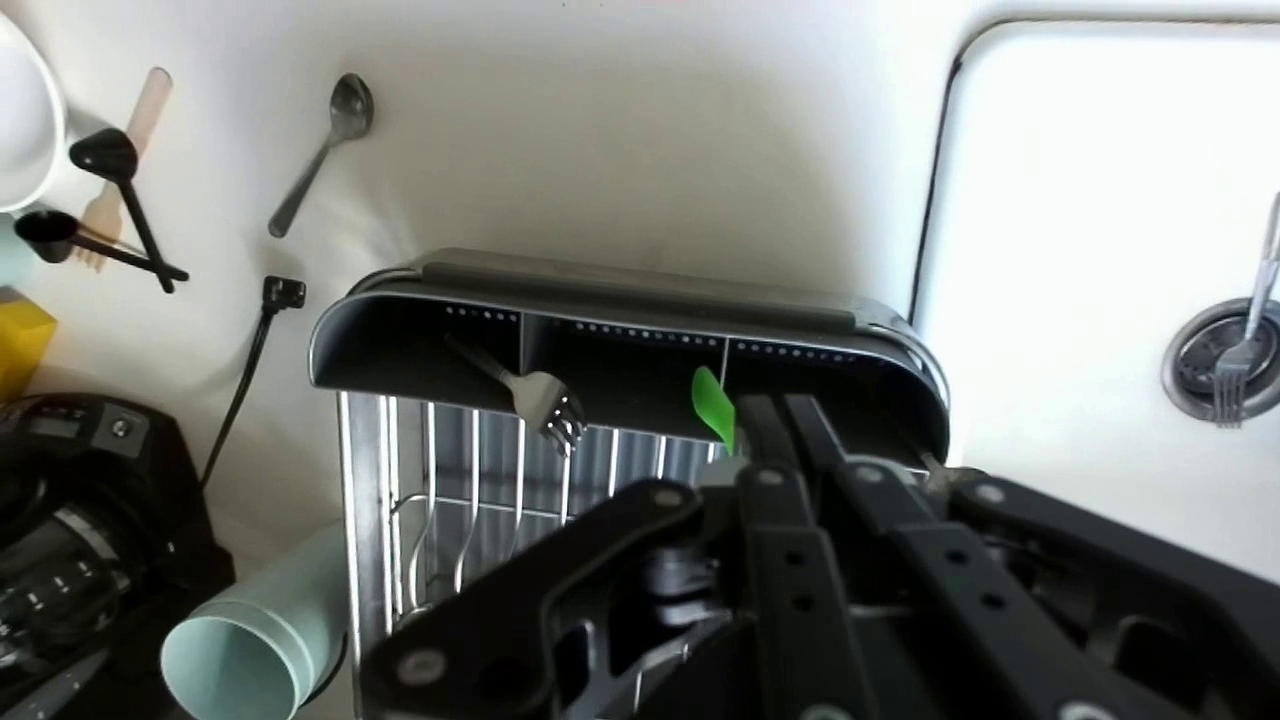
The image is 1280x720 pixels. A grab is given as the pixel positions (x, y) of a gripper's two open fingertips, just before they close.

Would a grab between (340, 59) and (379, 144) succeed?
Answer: Yes

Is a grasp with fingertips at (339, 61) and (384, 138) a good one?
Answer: Yes

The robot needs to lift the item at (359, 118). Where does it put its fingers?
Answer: [[336, 65], [383, 135]]

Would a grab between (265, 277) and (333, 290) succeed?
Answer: Yes

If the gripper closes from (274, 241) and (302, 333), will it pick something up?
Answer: Yes

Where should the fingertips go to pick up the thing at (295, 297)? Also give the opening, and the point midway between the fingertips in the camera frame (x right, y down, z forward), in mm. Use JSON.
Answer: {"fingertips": [[282, 255], [312, 318]], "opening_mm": 47, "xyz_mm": [-241, -54, 508]}

